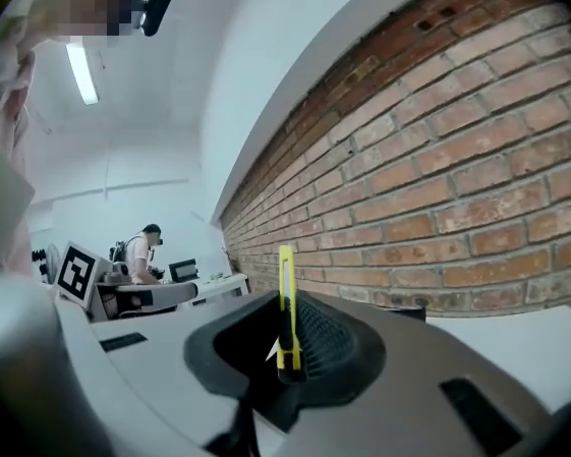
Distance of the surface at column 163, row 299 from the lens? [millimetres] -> 157
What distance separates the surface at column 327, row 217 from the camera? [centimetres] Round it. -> 47
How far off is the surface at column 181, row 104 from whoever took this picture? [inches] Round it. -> 62
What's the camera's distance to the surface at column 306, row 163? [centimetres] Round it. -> 50
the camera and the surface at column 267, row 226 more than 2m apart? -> no
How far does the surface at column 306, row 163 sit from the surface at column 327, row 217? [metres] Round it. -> 0.20
